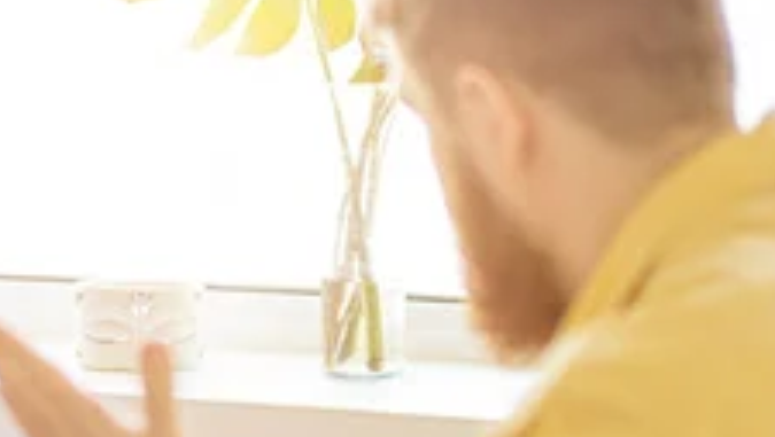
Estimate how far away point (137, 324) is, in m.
2.264
